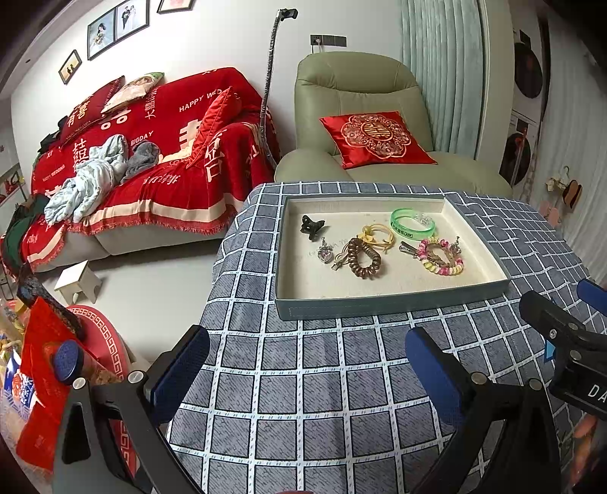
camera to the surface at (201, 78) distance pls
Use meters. 1.020 meters
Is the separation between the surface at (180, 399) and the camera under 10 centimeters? yep
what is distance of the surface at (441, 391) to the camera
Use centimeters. 6.3 centimeters
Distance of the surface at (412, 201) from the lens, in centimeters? 37.0 centimeters
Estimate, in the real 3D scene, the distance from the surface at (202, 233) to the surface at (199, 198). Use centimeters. 14.7 centimeters
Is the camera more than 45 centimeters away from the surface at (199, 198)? yep
